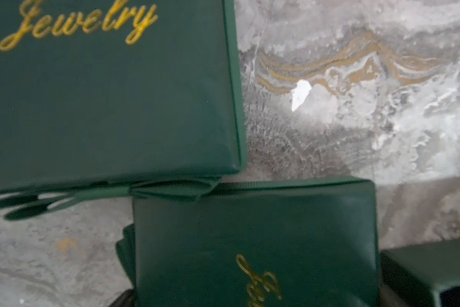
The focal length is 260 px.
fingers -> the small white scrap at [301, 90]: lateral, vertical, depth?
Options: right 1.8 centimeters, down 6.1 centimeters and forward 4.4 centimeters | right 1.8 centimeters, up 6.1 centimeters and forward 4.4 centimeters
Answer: right 1.8 centimeters, up 6.1 centimeters and forward 4.4 centimeters
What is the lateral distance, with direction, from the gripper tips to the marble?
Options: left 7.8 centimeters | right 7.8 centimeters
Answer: right 7.8 centimeters
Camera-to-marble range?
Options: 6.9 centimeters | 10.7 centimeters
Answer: 10.7 centimeters
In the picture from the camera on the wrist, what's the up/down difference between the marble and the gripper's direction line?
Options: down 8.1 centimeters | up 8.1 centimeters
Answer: up 8.1 centimeters
